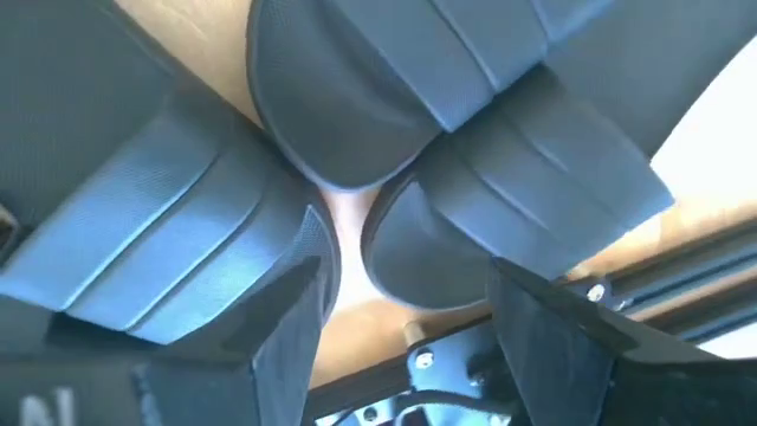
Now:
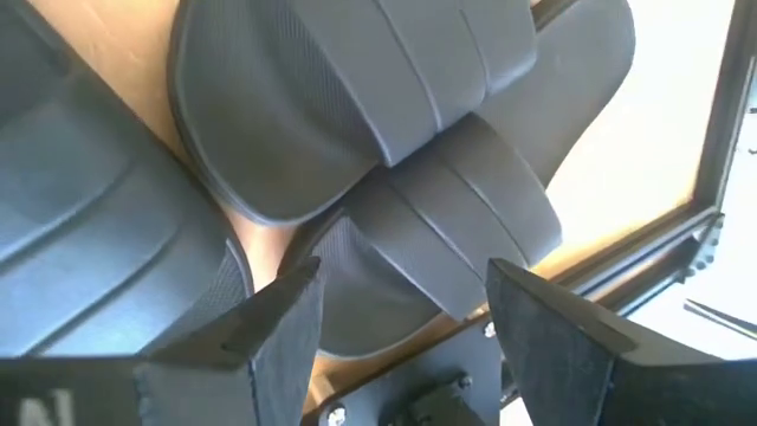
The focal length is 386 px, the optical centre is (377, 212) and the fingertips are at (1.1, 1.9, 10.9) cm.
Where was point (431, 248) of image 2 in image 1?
[497, 213]
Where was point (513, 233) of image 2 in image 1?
[599, 196]
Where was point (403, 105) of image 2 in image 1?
[449, 76]
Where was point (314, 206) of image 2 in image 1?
[383, 172]
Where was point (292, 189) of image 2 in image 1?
[362, 158]
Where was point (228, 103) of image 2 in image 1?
[303, 92]
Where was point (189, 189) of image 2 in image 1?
[271, 167]
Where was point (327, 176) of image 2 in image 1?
[393, 146]
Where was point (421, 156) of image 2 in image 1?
[485, 118]
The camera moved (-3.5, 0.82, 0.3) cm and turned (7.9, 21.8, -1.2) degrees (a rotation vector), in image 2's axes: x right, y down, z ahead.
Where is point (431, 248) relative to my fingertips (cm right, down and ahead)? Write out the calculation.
Match in image 1: (497, 213)
Lens distortion: small
Without the rotation = (497, 213) rotated by (-7.9, -21.8, 1.2) degrees = (346, 267)
Shift in x = 346 − 431 = -85 px
Pixels from centre = 346 − 377 = -31 px
Depth = (focal length × move right − pixels from centre × move ahead) / shift = (386 × (-3.5) − (-31) × 0.3) / (-85) = (-1351 − (-9.3)) / (-85) = -1341.7 / (-85) = 15.8 cm
Right of the camera = (x − centre x) × depth / focal length = (431 − 377) × 15.8 / 386 = 2.2 cm
Down from the camera = (y − centre y) × depth / focal length = (248 − 212) × 15.8 / 386 = 1.5 cm
From the fingertips = (right, down, depth) − fingertips = (2.2, 1.5, 15.8) − (1.1, 1.9, 10.9) = (1.1, -0.4, 4.9) cm
Between the fingers? no
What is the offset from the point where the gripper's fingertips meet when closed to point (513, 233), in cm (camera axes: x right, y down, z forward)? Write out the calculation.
Match in image 1: (599, 196)
Lens distortion: small
Without the rotation = (599, 196) rotated by (-7.9, -21.8, 1.2) degrees = (432, 251)
Shift in x = 432 − 513 = -81 px
Pixels from centre = 432 − 377 = 55 px
Depth = (focal length × move right − pixels from centre × move ahead) / shift = (386 × (-3.5) − 55 × 0.3) / (-81) = (-1351 − 16.5) / (-81) = -1367.5 / (-81) = 16.9 cm
Right of the camera = (x − centre x) × depth / focal length = (513 − 377) × 16.9 / 386 = 6.0 cm
Down from the camera = (y − centre y) × depth / focal length = (233 − 212) × 16.9 / 386 = 0.9 cm
From the fingertips = (right, down, depth) − fingertips = (6.0, 0.9, 16.9) − (1.1, 1.9, 10.9) = (4.9, -1.0, 6.0) cm
Between the fingers? no
